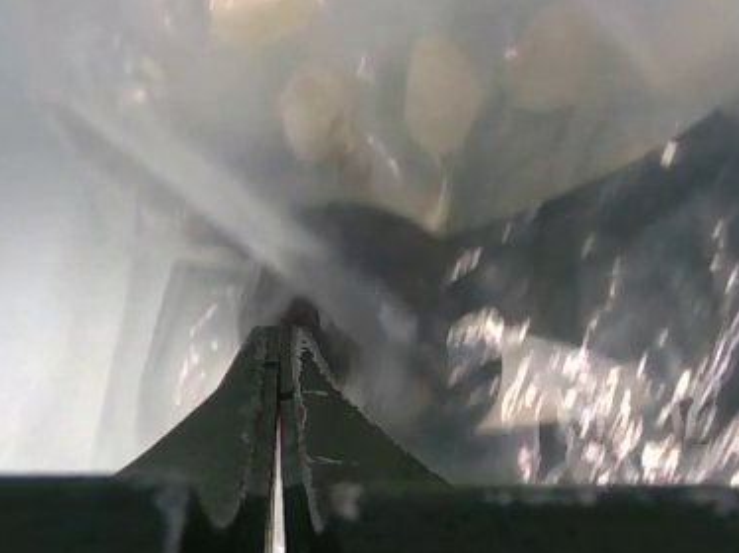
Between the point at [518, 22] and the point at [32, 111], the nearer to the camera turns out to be the point at [32, 111].
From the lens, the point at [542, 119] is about 191 mm away.
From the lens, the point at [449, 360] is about 185 mm away.
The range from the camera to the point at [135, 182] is 160 mm.
